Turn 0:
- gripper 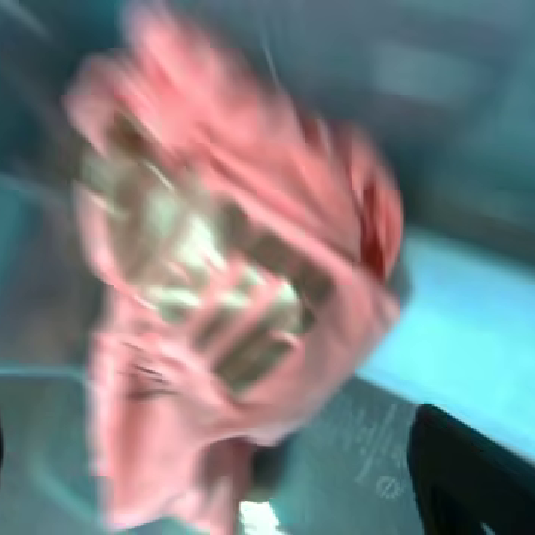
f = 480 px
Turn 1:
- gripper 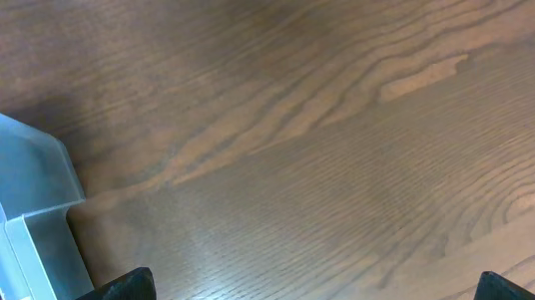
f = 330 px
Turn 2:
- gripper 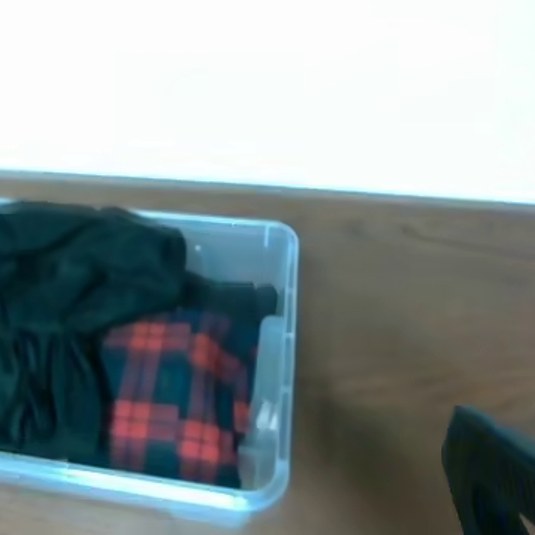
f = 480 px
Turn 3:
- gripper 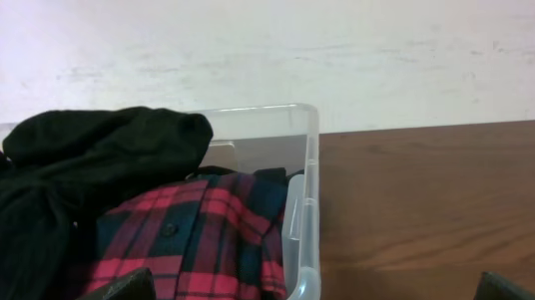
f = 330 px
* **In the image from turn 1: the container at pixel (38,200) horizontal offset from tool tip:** left 7 inches
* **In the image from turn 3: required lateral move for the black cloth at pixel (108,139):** left
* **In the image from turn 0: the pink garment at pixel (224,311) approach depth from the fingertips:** 4 inches
